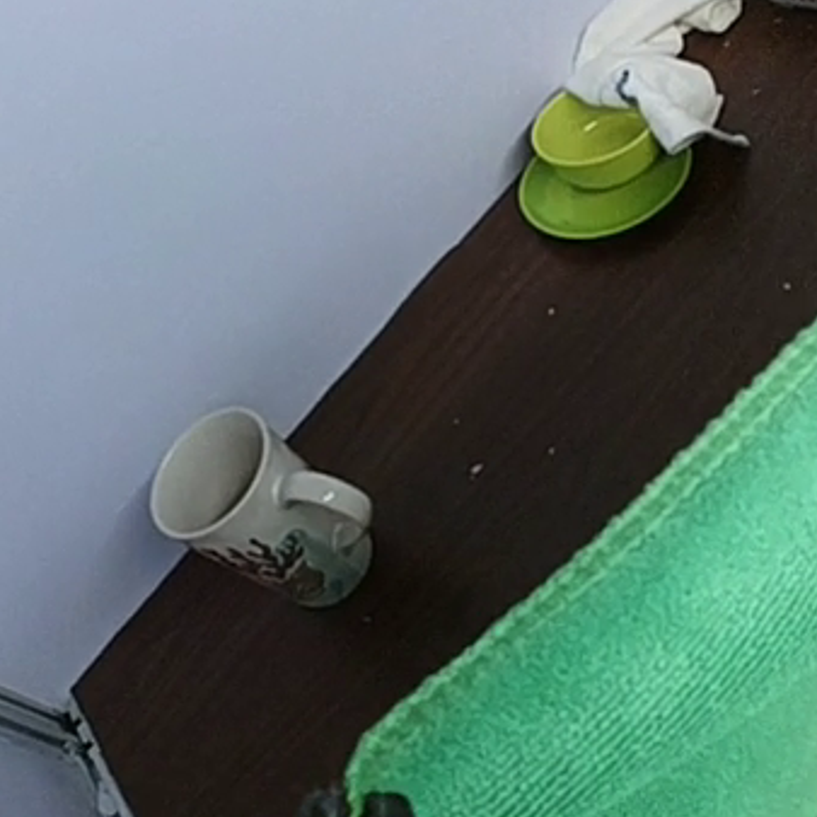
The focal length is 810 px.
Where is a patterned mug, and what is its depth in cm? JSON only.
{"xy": [291, 516], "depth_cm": 48.4}
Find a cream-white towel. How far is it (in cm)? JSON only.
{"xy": [624, 64], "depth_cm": 57.7}
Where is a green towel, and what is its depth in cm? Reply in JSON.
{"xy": [593, 752], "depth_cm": 13.0}
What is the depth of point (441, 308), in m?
0.665
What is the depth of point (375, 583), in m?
0.548
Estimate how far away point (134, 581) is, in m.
0.657
